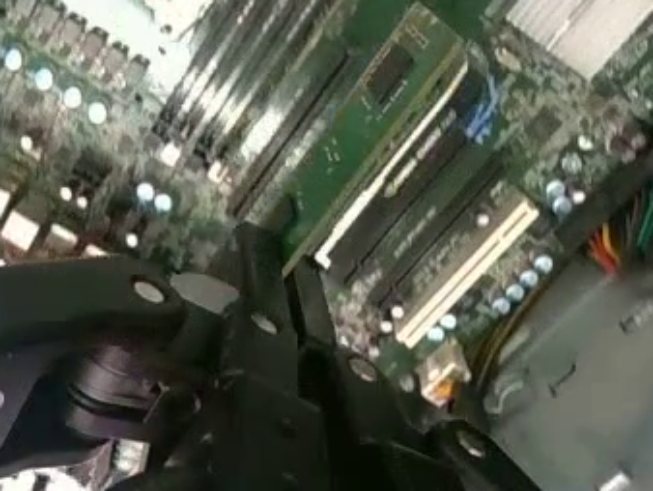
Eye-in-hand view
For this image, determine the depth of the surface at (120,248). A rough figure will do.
around 362 mm
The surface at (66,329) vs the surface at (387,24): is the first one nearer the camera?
yes
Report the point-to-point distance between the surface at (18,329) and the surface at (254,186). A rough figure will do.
around 259 mm
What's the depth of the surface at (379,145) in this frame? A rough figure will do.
around 164 mm
